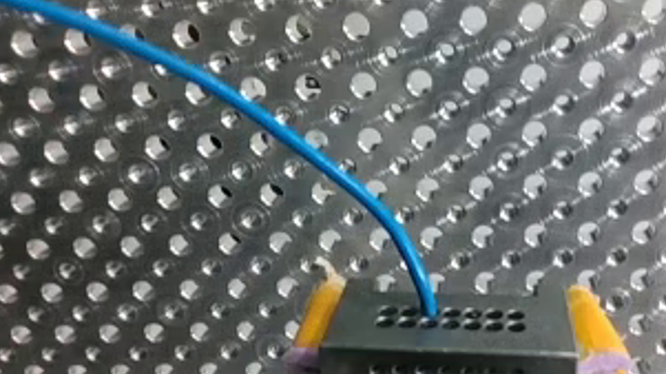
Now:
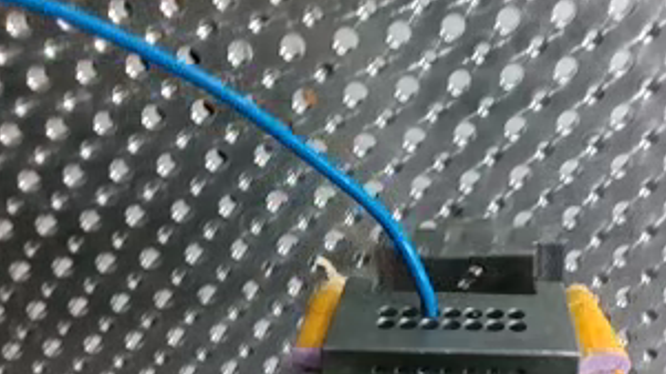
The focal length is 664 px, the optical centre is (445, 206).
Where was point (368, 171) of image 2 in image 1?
hidden
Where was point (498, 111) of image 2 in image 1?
[520, 264]
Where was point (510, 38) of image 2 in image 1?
[536, 200]
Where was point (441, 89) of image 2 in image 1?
[465, 240]
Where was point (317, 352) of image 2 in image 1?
on the gripper
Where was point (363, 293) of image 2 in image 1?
on the gripper
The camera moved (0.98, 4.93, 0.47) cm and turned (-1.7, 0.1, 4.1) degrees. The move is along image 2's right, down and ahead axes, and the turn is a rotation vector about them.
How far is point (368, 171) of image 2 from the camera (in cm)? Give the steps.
In image 1: hidden, so can't triangulate
Depth by eye ≈ 26.7 cm
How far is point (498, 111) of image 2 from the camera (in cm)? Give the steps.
In image 1: (520, 264)
Lens distortion: small
With the camera's turn undone = (520, 264) rotated by (1.7, -0.1, -4.1) degrees = (522, 239)
Parallax in y = 239 − 111 = 128 px
Pixels from centre = 239 − 206 = 33 px
Depth = (focal length × move down − pixels from centre × move ahead) ÷ parallax = (664 × 4.93 − 33 × 0.47) ÷ 128 = (3273.52 − 15.51) ÷ 128 = 3258.01 ÷ 128 = 25.5 cm
